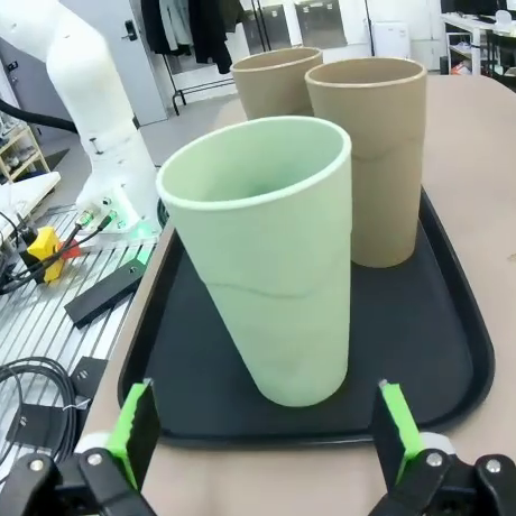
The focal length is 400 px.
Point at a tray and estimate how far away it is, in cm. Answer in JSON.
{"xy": [417, 335], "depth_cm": 26.8}
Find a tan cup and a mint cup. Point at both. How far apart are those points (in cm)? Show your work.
Tan cup: at (372, 98), depth ≈ 22.0 cm
Mint cup: at (236, 223), depth ≈ 14.6 cm
Offset across the image ≈ 12.3 cm
Depth offset = 22.0 - 14.6 = 7.4 cm
Total distance = sqrt(offset across the image^2 + depth offset^2) = sqrt(12.3^2 + 7.4^2) = 14.4 cm
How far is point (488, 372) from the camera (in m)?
0.217
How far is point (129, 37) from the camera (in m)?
3.243
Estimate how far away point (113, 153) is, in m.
0.676
